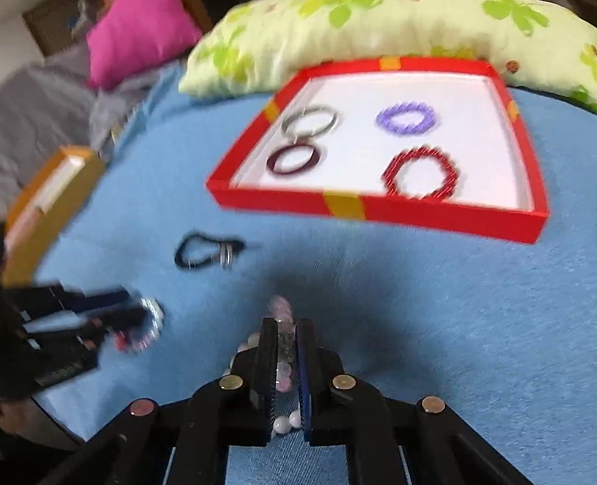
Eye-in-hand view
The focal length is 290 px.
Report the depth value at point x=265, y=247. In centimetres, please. I'd say 21.3 cm.
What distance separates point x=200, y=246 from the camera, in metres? Depth: 0.238 m.
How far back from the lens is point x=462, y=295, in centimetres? Approximately 14.6 cm.
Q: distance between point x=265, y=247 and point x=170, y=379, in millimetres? Roughly 118 mm in a straight line.
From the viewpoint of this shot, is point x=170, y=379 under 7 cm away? no
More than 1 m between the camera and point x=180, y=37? no
